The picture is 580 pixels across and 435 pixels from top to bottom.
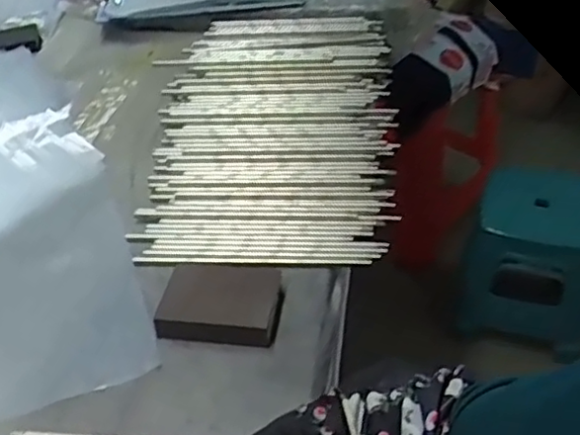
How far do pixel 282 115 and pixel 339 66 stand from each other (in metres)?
0.11

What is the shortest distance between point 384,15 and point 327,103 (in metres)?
0.30

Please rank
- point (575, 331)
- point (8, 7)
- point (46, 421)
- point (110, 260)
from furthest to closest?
1. point (575, 331)
2. point (8, 7)
3. point (110, 260)
4. point (46, 421)

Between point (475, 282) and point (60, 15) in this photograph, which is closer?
point (60, 15)

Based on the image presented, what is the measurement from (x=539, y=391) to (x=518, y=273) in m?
1.14

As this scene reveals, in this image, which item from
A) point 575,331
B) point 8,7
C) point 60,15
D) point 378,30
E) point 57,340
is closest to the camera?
point 57,340

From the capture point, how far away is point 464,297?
145.7cm

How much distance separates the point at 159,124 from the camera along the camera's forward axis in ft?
2.68

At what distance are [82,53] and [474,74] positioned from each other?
3.279 ft

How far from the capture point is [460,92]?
1.65 m

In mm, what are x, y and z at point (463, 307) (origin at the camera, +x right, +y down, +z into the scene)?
(379, 197, 1475)

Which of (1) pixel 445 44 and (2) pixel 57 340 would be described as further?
(1) pixel 445 44

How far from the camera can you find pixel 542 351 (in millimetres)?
1539

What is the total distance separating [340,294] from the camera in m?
0.63

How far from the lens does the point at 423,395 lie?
0.33m

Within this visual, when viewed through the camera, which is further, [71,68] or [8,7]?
[8,7]

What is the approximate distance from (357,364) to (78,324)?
3.064 ft

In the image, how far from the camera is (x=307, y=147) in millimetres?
762

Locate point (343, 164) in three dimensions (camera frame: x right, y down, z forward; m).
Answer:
(0.058, -0.058, 0.733)

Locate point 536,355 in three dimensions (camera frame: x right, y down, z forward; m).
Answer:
(0.562, 0.315, 1.548)

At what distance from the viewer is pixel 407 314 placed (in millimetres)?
1447

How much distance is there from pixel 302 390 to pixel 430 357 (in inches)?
39.97

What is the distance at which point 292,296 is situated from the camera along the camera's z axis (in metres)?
0.61
